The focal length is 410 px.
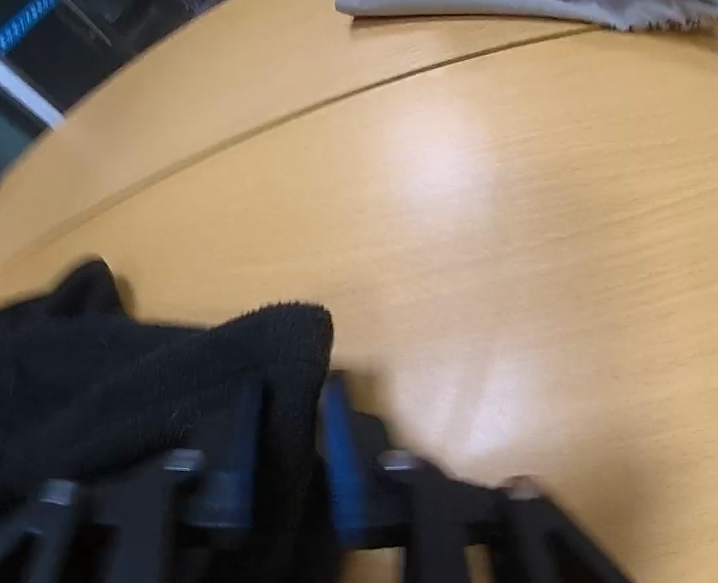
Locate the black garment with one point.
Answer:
(91, 380)

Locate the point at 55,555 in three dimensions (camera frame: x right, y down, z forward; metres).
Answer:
(-0.046, 0.045, 0.042)

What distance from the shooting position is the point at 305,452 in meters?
0.108

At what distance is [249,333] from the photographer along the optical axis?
5.17 inches

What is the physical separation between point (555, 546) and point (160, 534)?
0.227 feet

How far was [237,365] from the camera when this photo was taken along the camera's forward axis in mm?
130

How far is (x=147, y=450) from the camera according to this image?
12.7 cm

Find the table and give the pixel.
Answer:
(504, 219)

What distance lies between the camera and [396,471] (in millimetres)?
76

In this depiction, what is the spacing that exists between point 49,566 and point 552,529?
8.7 cm

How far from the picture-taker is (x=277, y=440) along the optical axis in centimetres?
10.5

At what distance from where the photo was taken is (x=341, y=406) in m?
0.101

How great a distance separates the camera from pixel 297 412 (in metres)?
0.110

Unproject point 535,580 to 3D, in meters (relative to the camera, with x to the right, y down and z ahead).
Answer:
(0.032, 0.048, 0.051)
